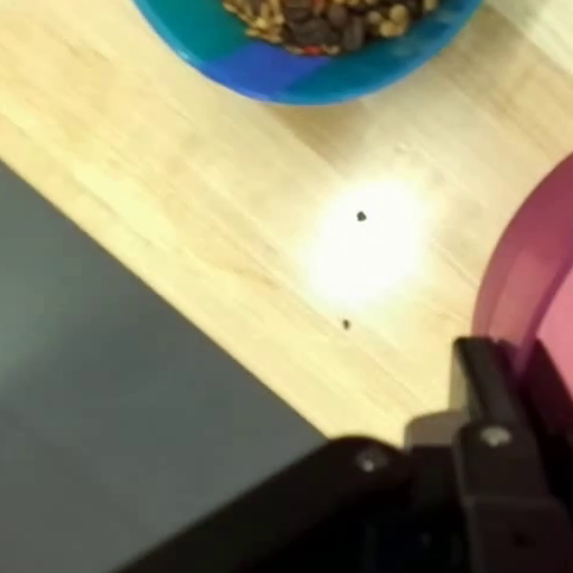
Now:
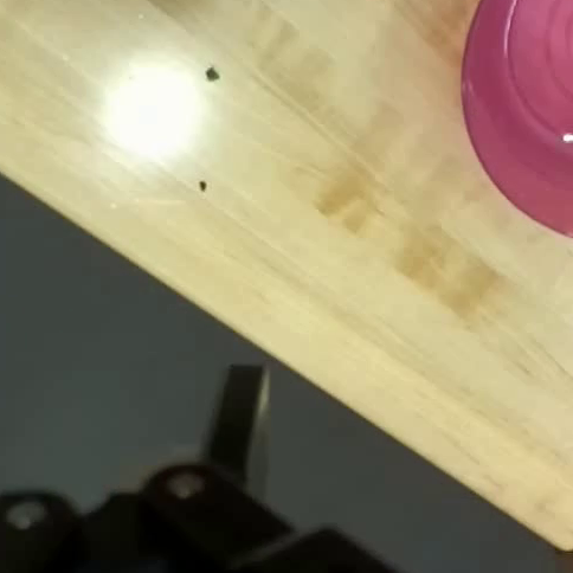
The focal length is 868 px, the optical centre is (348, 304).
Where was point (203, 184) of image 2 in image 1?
[346, 322]
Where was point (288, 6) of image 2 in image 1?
[439, 154]
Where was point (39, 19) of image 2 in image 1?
[206, 158]
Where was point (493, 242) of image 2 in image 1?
out of view
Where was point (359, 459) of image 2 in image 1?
out of view
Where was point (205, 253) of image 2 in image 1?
[345, 391]
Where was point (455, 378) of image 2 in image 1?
out of view
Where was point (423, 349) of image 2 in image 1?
hidden
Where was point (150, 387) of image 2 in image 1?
hidden
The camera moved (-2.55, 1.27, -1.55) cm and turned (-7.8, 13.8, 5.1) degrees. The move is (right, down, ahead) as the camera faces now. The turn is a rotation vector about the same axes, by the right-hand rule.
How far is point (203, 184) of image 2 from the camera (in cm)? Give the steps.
In image 1: (346, 322)
Lens distortion: small
Without the rotation = (346, 322) rotated by (7.8, -13.8, -5.1) degrees = (128, 211)
Parallax in x = 128 - 203 = -75 px
Pixels from centre = 128 - 348 = -220 px
Depth = (focal length * move right - pixels from centre * move ahead) / parallax = (868 * (-2.55) - (-220) * (-1.55)) / (-75) = (-2213.4 - 341) / (-75) = -2554.4 / (-75) = 34.1 cm
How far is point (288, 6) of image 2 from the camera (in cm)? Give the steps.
In image 1: (439, 154)
Lens distortion: small
Without the rotation = (439, 154) rotated by (7.8, -13.8, -5.1) degrees = (209, 29)
Parallax in x = 209 - 288 = -79 px
Pixels from centre = 209 - 348 = -139 px
Depth = (focal length * move right - pixels from centre * move ahead) / parallax = (868 * (-2.55) - (-139) * (-1.55)) / (-79) = (-2213.4 - 215.45) / (-79) = -2428.85 / (-79) = 30.7 cm
